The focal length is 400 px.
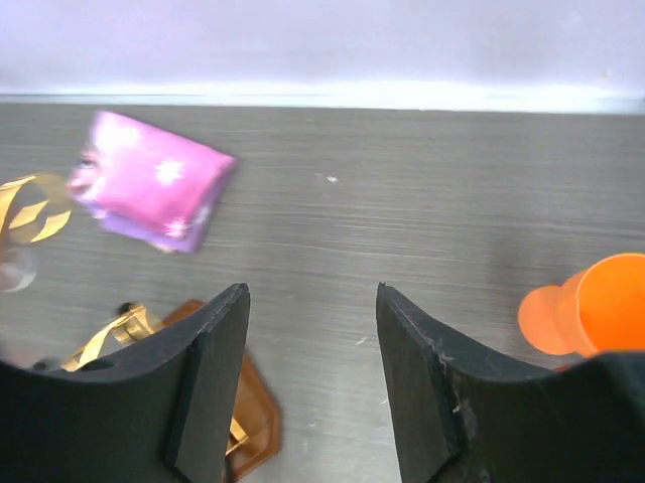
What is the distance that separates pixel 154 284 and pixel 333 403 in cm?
28.6

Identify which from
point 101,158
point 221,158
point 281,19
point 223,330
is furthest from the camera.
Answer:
point 101,158

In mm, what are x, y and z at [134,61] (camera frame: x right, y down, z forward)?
(-257, -260, 552)

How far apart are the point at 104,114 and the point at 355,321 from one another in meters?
0.479

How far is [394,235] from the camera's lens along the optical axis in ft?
1.603

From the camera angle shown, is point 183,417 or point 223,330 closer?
point 183,417

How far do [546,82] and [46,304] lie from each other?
73.4 centimetres

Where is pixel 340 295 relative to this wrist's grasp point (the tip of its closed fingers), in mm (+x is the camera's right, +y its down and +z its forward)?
(30, 43, 337)

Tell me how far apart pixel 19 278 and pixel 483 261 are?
655mm

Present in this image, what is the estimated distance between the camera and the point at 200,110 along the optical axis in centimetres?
58.9

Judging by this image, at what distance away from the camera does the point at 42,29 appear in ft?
1.681

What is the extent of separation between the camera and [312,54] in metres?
0.488

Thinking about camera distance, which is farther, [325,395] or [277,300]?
[277,300]

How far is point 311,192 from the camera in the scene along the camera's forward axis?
0.524 m

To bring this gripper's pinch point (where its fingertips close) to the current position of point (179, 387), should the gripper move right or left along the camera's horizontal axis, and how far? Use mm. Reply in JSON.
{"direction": "left", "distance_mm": 24}

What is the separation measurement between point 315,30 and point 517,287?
37.2cm

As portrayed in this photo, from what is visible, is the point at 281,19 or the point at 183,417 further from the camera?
the point at 281,19

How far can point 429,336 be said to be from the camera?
0.306 feet

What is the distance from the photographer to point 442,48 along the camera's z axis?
0.446m

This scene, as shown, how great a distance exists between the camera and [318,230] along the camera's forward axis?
1.672 ft

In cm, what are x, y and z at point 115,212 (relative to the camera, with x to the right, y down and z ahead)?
(-28.2, -4.7, 55.0)

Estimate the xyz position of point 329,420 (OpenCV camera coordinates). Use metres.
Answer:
(0.014, 0.202, 0.458)

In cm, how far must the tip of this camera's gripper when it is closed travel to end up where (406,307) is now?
4.4

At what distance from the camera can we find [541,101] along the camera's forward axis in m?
0.490

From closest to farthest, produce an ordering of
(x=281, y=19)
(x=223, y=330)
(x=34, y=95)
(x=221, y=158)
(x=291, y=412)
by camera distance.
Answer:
(x=223, y=330) → (x=281, y=19) → (x=291, y=412) → (x=221, y=158) → (x=34, y=95)

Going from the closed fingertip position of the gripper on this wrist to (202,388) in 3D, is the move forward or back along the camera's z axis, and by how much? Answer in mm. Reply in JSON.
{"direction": "back", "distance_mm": 59}

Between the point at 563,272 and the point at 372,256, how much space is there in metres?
0.215
